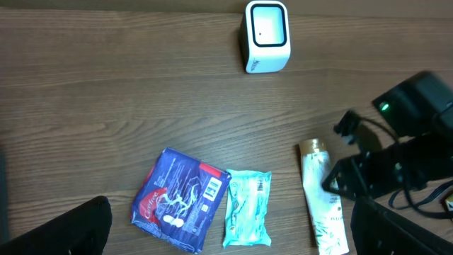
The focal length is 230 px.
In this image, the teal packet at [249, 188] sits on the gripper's right.
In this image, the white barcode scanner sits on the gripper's right.
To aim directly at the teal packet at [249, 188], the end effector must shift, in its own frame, down.
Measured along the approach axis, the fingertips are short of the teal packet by 0.243 m.
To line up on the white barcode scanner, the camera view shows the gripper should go up.
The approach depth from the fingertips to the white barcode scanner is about 0.407 m.
